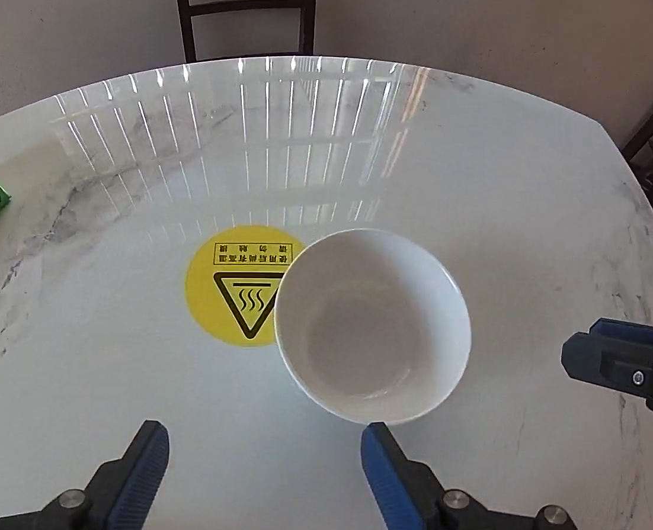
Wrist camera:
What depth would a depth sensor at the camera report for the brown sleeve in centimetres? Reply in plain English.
I don't see the brown sleeve anywhere in the frame.

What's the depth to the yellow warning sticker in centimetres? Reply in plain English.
I'd say 25.5 centimeters.

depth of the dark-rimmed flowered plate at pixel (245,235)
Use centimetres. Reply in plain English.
No dark-rimmed flowered plate in view, so I can't say.

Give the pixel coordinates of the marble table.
(33,394)

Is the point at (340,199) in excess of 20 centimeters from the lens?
Yep

